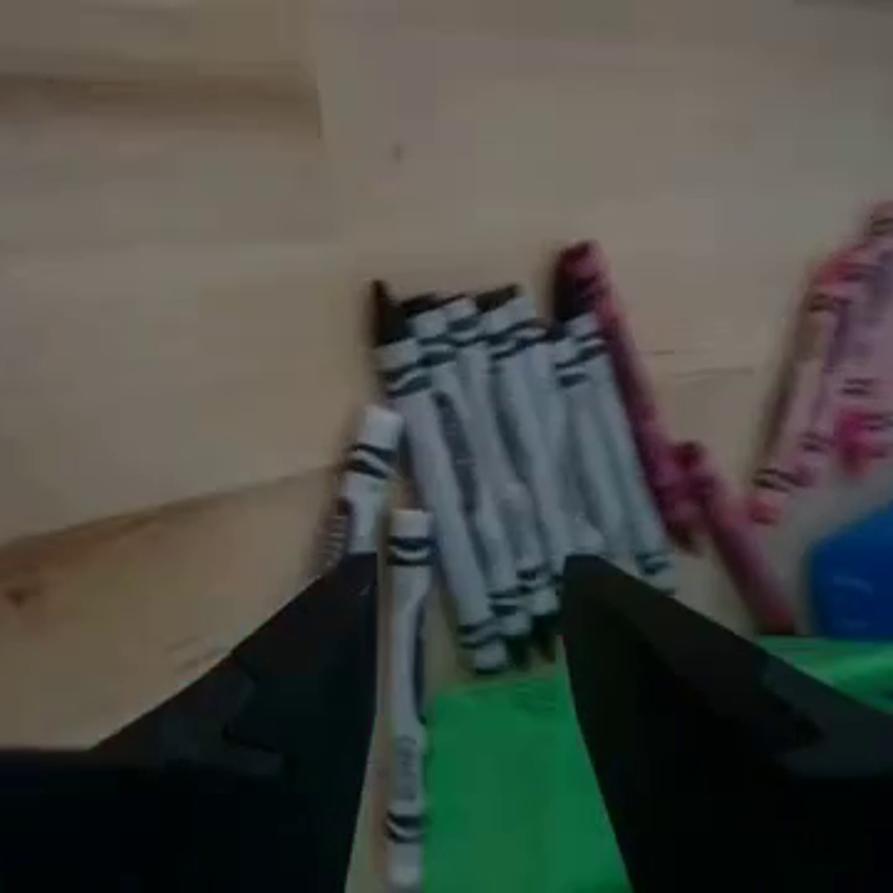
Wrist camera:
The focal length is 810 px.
How far left or right should I steer the arm to line up with the crayon at pixel (405,380)? Tell me briefly. -> Probably 10 millimetres to the left.
how far do the fingers have to go forward to get to the crayon at pixel (405,380)
Tell me briefly. -> Around 70 millimetres to go.
wrist cam: the crayon at pixel (405,380) above or below the jaws' center line, how far
Tell me briefly. -> Estimate: 11 millimetres up.
